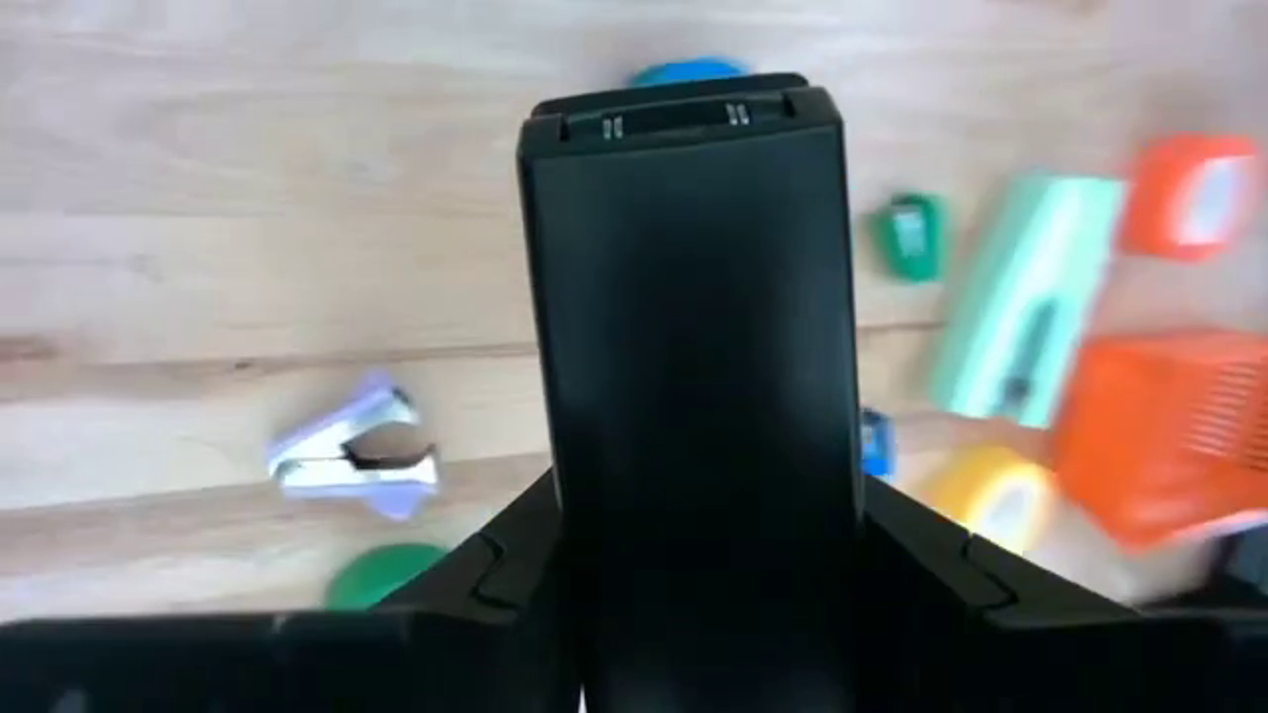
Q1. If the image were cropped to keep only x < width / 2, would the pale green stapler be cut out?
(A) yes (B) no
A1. A

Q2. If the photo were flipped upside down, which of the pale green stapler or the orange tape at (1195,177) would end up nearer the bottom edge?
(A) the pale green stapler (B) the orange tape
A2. B

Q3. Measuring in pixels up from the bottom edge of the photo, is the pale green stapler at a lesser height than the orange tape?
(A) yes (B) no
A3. A

